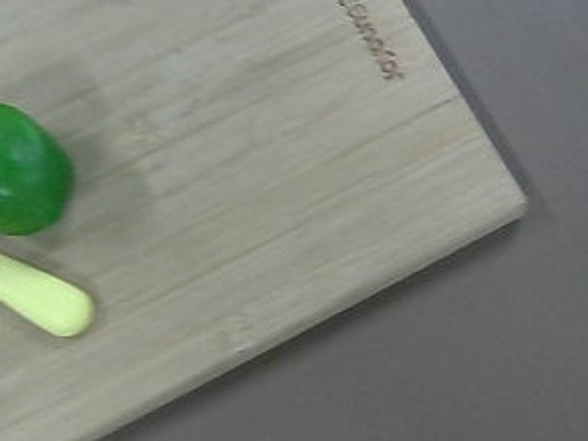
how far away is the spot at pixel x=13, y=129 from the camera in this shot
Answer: 0.408 metres
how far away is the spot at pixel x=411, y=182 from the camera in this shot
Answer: 0.435 metres
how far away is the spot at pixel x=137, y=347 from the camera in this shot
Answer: 0.418 metres
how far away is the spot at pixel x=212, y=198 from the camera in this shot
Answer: 0.439 metres
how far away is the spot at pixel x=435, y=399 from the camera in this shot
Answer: 0.418 metres
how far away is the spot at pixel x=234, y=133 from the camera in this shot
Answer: 0.448 metres
